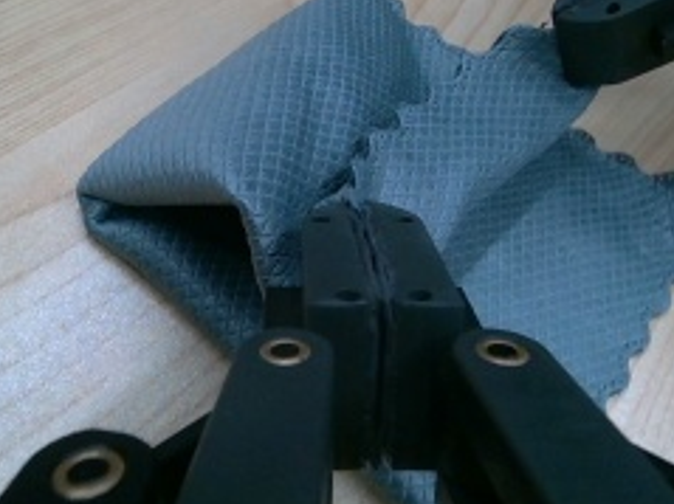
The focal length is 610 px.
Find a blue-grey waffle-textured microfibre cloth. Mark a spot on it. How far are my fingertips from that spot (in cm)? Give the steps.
Where the fingertips would meet: pixel (348, 260), depth ≈ 11.4 cm
Blue-grey waffle-textured microfibre cloth: pixel (356, 114), depth ≈ 12.8 cm
Ahead = object depth - fingertip depth = 12.8 - 11.4 = 1.4 cm
Right of the fingertips ≈ 0.3 cm
Down from the fingertips ≈ -3.0 cm
Distance = √(ahead² + right² + down²) = √(1.4² + 0.3² + (-3.0)²) = 3.3 cm
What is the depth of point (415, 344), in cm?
7.6
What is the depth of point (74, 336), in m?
0.124
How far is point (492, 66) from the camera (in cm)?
13.5
